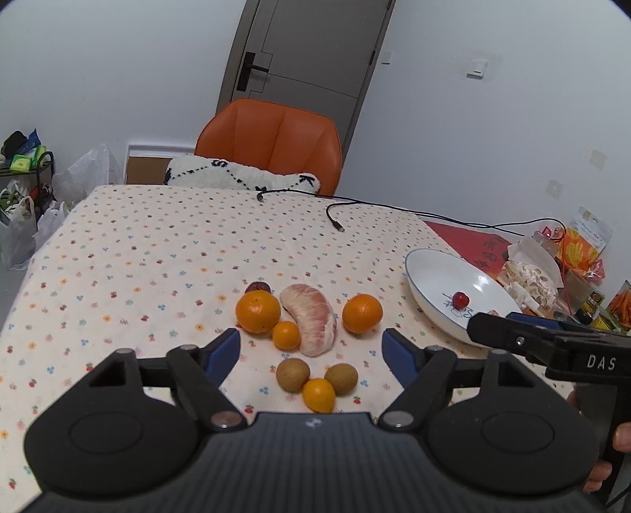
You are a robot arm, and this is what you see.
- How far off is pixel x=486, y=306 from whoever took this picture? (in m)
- Around 0.396 m.
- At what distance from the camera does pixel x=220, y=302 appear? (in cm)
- About 27.6 cm from the camera.
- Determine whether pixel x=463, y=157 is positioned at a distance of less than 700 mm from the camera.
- No
